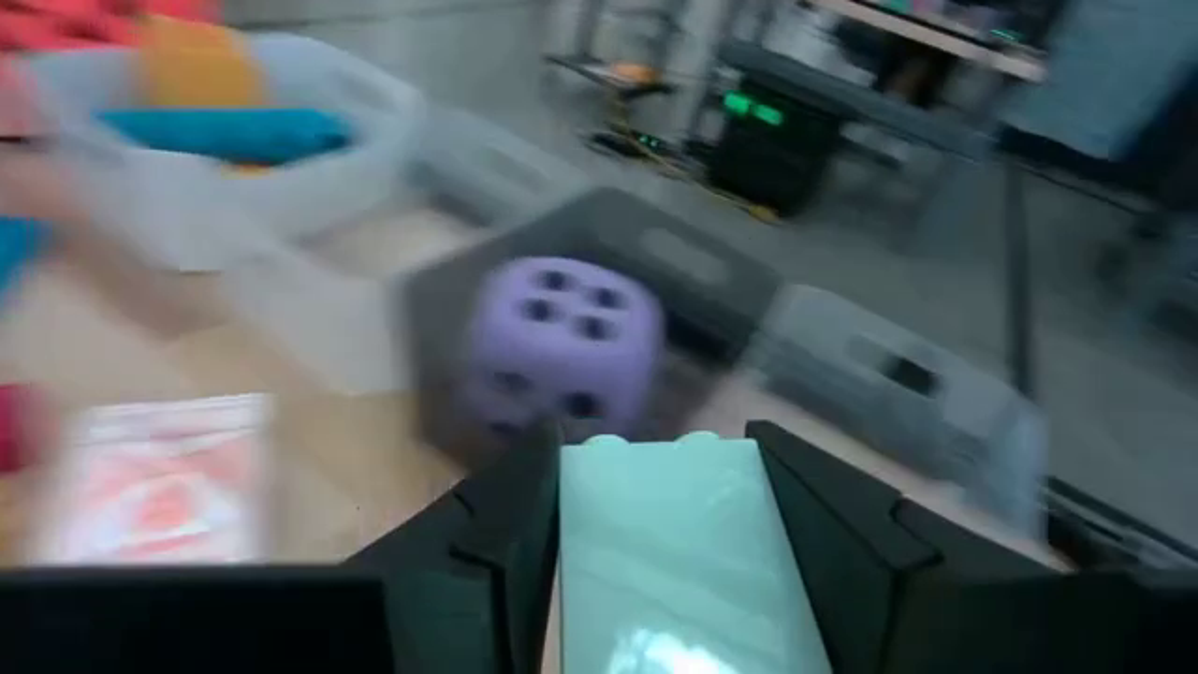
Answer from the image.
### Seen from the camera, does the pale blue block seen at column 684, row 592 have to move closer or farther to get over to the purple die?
farther

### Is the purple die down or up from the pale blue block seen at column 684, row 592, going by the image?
up

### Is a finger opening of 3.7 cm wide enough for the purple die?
no

